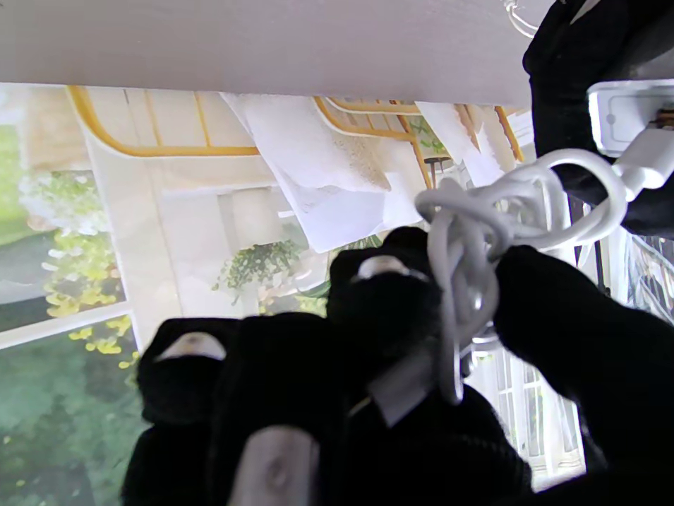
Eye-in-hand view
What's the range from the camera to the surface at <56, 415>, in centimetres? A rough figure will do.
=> 33 cm
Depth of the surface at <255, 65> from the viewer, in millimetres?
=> 378 mm
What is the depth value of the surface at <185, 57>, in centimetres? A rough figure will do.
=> 34 cm
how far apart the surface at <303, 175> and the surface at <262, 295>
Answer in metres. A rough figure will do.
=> 0.17 m
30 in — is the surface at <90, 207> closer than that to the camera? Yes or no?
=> yes
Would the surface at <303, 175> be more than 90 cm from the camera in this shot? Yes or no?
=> no
